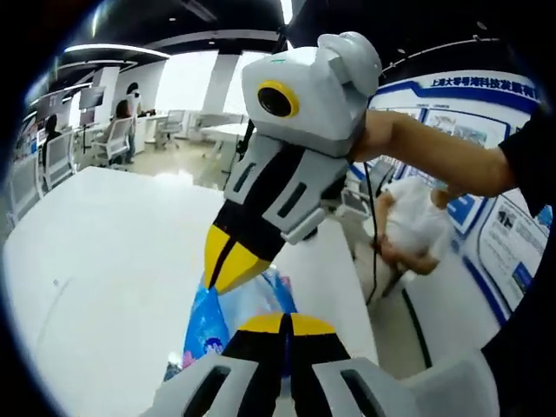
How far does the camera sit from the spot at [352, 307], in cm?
It's 30.8 centimetres away.
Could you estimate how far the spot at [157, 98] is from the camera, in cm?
Close to 275.0 centimetres.
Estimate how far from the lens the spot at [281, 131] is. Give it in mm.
113 millimetres.
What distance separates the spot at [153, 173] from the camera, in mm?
Around 2042 millimetres.
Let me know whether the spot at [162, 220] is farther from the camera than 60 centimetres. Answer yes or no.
No.
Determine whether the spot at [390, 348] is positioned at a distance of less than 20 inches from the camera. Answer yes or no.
No.
